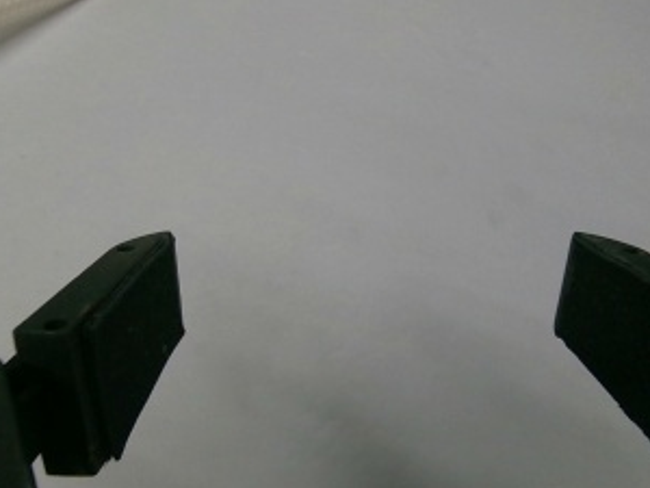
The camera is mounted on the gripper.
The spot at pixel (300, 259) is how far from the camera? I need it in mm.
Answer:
173 mm
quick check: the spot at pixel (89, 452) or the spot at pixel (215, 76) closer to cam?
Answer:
The spot at pixel (89, 452)
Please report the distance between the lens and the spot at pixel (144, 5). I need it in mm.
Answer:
276 mm
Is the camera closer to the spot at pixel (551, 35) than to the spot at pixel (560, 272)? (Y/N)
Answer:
N
